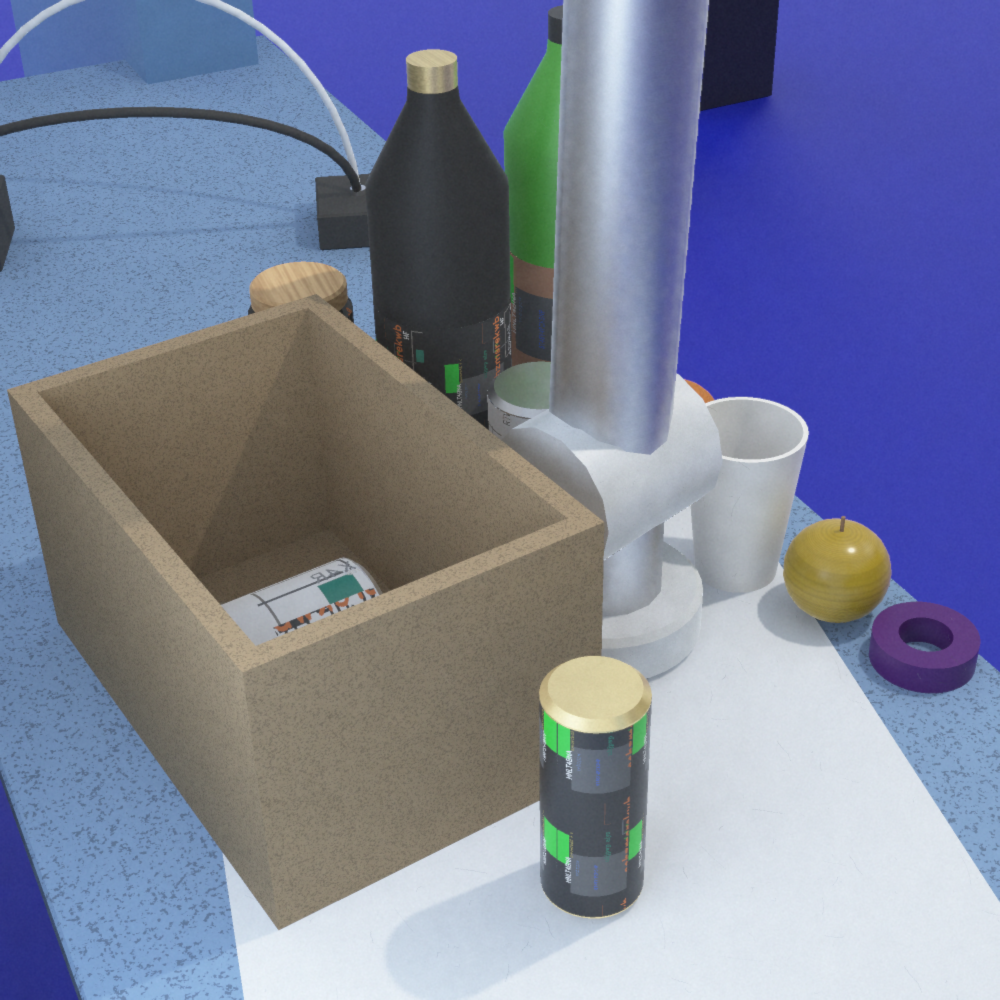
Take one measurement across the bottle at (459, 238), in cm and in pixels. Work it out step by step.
Physical span ≈ 8.6 cm
Edge pixels: (369, 240), (509, 238)
Span in the image = √((509 − 369)² + (240 − 238)²) = 140 px
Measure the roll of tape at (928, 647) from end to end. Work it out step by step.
Physical span ≈ 6.2 cm
Edge pixels: (870, 638), (977, 656)
Span in the image = √((977 − 870)² + (656 − 638)²) = 109 px
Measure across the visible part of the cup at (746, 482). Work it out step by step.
Physical span ≈ 12.2 cm
Edge pixels: (731, 591), (759, 399)
Span in the image = √((759 − 731)² + (591 − 399)²) = 194 px
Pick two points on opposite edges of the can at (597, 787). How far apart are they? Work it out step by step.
Physical span ≈ 5.1 cm
Edge pixels: (540, 787), (647, 787)
Span in the image = 647 − 540 = 107 px
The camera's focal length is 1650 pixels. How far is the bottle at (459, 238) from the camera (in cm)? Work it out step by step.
Distance = focal length × physical span / span in the image = 1650 × 8.6 / 140 = 101.4 cm
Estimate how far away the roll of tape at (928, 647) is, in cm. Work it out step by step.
Distance = focal length × physical span / span in the image = 1650 × 6.2 / 109 = 93.9 cm
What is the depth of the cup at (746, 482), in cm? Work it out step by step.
Distance = focal length × physical span / span in the image = 1650 × 12.2 / 194 = 103.8 cm
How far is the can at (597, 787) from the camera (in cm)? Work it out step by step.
Distance = focal length × physical span / span in the image = 1650 × 5.1 / 107 = 78.6 cm
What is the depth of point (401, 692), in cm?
79.9
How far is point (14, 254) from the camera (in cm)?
147.1
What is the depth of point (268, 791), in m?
0.780
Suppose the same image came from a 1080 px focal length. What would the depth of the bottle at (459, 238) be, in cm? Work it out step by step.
Distance = focal length × physical span / span in the image = 1080 × 8.6 / 140 = 66.3 cm
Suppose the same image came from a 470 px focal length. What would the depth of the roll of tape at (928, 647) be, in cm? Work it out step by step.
Distance = focal length × physical span / span in the image = 470 × 6.2 / 109 = 26.7 cm
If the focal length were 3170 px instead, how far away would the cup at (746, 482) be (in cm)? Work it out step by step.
Distance = focal length × physical span / span in the image = 3170 × 12.2 / 194 = 199.4 cm
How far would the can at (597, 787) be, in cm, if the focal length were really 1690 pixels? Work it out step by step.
Distance = focal length × physical span / span in the image = 1690 × 5.1 / 107 = 80.6 cm
